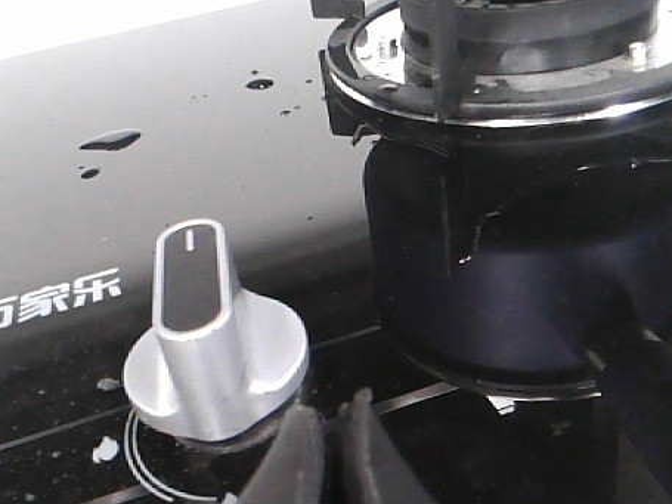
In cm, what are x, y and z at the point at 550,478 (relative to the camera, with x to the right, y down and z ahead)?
(4.5, 4.7, 15.3)

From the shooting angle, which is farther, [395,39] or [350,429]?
[395,39]

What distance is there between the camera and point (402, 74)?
317 millimetres

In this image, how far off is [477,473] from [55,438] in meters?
0.105

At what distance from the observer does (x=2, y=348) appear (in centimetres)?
22.1

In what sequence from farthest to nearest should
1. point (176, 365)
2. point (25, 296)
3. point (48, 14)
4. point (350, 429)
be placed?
1. point (48, 14)
2. point (25, 296)
3. point (176, 365)
4. point (350, 429)

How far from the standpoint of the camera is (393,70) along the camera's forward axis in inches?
12.69

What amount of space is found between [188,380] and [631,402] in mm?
99

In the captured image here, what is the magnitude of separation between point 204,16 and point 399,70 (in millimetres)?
201

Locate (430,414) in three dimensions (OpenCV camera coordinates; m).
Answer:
(0.022, 0.038, 0.172)

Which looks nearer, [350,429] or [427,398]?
[350,429]

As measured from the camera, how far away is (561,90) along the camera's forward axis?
0.270 metres

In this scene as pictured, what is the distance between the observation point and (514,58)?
28.0cm

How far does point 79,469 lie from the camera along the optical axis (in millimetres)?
175

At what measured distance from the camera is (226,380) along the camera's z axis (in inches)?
5.97

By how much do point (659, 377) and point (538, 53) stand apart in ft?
0.490

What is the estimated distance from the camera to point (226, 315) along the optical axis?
147mm

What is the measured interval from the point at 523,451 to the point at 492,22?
0.176m

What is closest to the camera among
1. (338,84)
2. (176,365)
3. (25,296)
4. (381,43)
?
(176,365)

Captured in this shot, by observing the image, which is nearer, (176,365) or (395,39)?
(176,365)

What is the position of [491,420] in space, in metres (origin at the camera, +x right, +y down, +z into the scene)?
(0.036, 0.039, 0.168)

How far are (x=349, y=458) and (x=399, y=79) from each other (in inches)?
9.73

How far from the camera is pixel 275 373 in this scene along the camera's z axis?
6.37 inches
